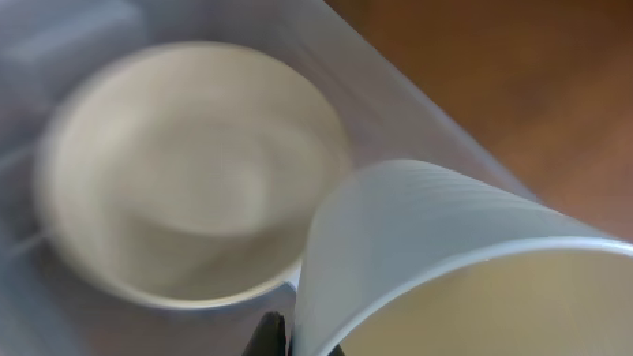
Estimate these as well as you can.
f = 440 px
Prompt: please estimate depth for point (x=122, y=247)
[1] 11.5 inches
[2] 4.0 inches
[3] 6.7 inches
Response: [1] 11.5 inches

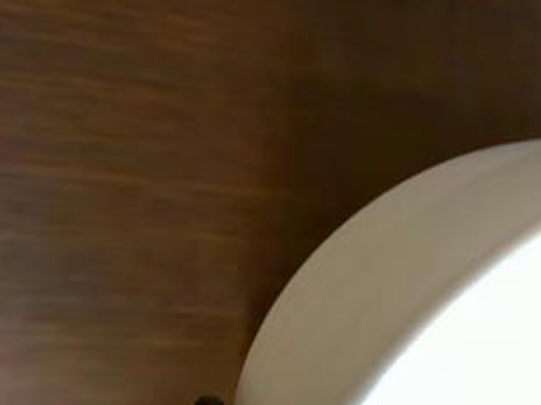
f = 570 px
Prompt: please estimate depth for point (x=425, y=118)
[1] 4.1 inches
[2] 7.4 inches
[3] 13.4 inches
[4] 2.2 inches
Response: [1] 4.1 inches

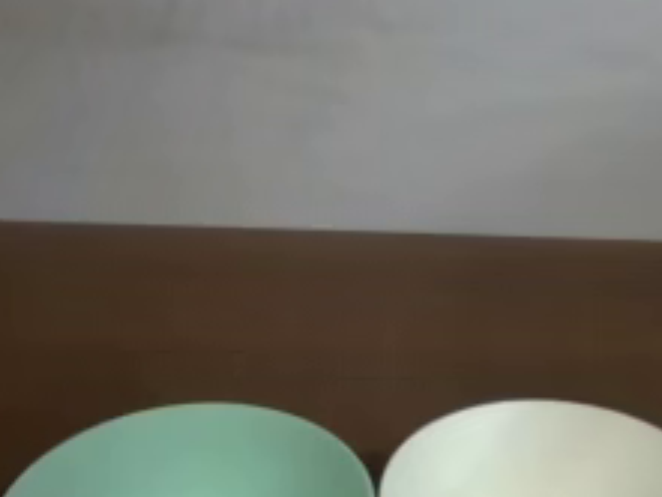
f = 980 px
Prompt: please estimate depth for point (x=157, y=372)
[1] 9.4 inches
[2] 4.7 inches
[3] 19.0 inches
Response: [3] 19.0 inches

